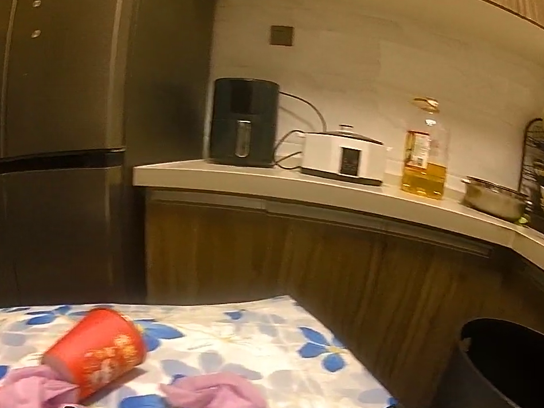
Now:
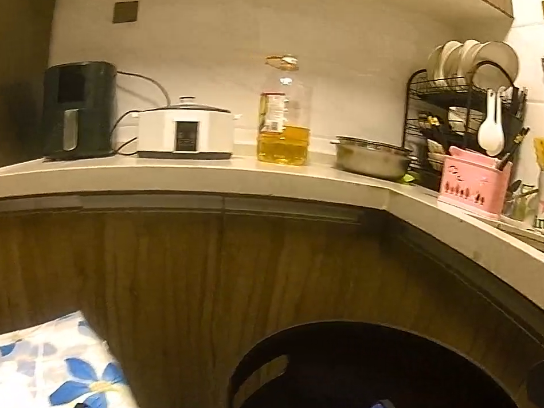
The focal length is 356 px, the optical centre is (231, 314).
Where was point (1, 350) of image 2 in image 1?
[229, 315]
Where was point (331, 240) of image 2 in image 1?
[466, 268]
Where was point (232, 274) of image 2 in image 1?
[386, 286]
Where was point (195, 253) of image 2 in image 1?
[359, 264]
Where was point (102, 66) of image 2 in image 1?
[268, 85]
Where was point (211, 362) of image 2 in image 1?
hidden
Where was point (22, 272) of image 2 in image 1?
[198, 258]
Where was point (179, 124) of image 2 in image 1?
[344, 150]
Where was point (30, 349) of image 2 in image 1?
[259, 317]
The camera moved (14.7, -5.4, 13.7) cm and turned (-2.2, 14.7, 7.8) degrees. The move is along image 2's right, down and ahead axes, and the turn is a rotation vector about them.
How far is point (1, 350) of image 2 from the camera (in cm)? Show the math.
In image 1: (229, 315)
Lens distortion: too large to triangulate
Depth by eye ~ 36.8 cm
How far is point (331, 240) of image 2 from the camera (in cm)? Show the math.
In image 1: (466, 268)
Lens distortion: too large to triangulate
Depth by eye ~ 73.2 cm
